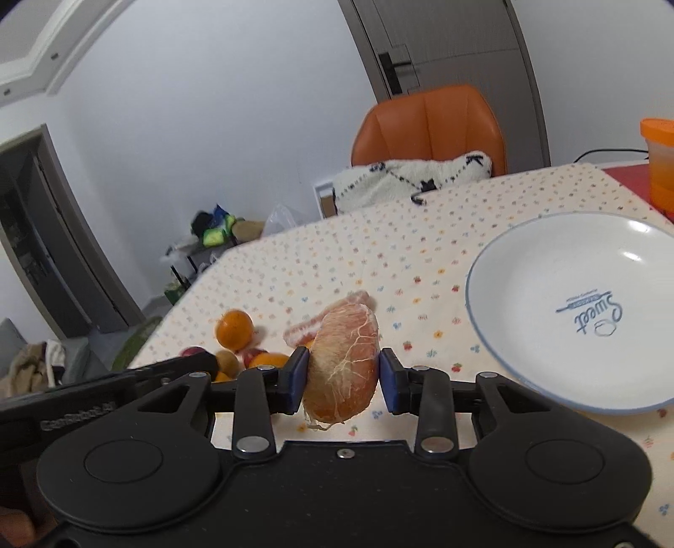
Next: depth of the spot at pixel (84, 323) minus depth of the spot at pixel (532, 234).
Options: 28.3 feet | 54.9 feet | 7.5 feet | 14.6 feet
7.5 feet
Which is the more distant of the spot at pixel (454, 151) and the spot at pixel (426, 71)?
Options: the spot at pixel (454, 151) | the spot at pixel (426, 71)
the spot at pixel (426, 71)
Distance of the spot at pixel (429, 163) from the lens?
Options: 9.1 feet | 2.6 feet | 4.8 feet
2.6 feet
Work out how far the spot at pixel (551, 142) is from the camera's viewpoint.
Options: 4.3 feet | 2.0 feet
4.3 feet
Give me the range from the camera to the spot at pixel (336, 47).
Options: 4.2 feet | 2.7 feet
4.2 feet
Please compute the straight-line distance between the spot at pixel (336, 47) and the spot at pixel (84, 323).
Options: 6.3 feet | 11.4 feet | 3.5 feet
11.4 feet
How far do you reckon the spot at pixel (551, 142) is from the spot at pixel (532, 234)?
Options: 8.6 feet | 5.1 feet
5.1 feet
